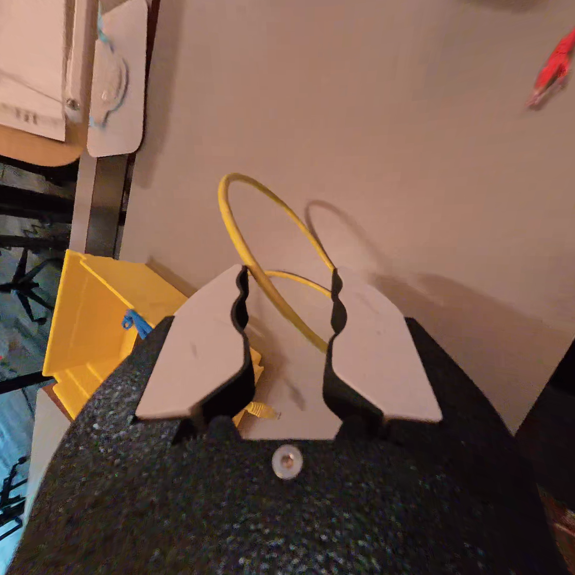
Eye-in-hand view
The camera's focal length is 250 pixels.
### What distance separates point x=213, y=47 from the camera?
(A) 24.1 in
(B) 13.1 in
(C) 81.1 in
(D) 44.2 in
B

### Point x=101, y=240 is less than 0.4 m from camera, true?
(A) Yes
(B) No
B

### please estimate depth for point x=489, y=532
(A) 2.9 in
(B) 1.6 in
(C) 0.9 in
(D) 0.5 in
B

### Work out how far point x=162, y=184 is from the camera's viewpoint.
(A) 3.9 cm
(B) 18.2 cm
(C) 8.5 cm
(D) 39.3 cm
D

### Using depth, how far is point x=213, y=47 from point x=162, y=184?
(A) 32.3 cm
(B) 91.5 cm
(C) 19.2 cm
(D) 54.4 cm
C

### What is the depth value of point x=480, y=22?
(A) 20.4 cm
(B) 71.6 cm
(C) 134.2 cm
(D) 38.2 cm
A

